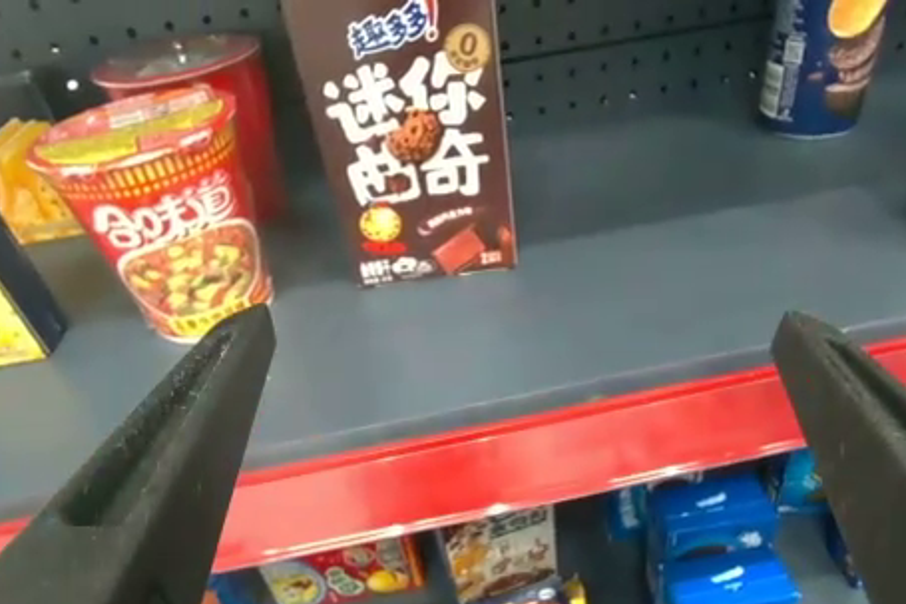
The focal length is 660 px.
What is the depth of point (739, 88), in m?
0.509
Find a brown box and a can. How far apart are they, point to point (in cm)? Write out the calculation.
Brown box: at (395, 56), depth ≈ 28.3 cm
Can: at (138, 160), depth ≈ 26.7 cm
Offset across the image ≈ 11.4 cm
Depth offset = 28.3 − 26.7 = 1.6 cm
Straight-line distance = √(offset across the image² + depth offset²) = √(11.4² + 1.6²) = 11.5 cm
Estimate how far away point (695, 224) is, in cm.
37.8
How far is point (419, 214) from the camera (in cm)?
33.2
